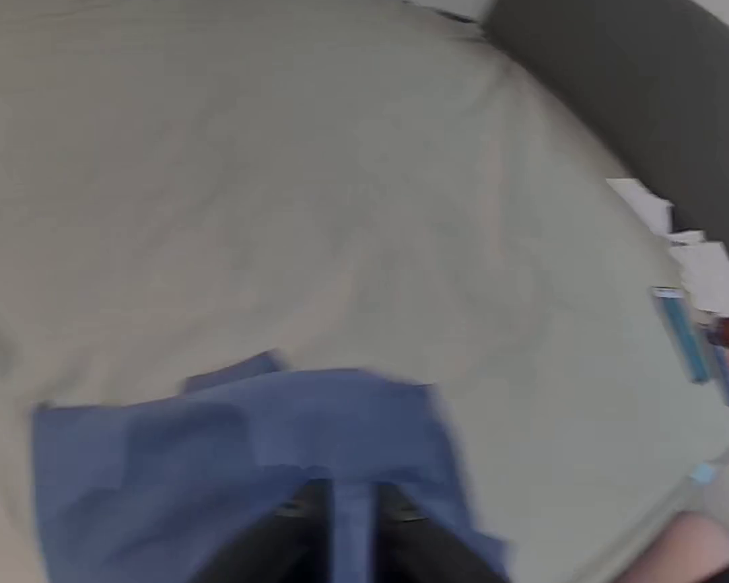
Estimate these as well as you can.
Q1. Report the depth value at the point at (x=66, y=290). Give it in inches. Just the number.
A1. 8.4

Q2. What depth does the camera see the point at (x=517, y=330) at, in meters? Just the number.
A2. 0.319

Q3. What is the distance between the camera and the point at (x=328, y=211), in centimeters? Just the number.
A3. 33.0

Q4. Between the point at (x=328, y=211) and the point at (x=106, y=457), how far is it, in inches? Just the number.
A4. 10.0

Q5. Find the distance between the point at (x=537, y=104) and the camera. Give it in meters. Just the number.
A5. 0.749

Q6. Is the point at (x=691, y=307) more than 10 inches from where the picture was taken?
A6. yes

